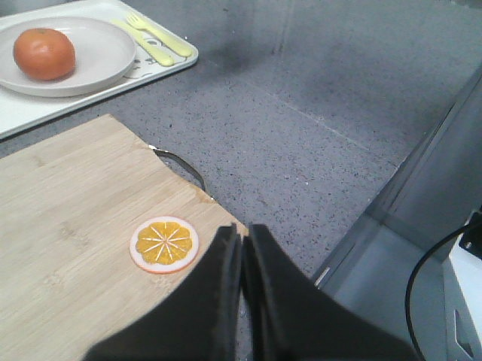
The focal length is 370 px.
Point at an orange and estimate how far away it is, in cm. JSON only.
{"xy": [164, 242], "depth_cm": 32.0}
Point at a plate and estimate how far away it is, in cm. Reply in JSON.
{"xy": [104, 47], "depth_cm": 56.8}
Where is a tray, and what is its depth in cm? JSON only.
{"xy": [22, 112], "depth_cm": 44.4}
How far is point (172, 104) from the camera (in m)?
0.49
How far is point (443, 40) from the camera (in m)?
0.75
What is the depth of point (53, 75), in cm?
47.3
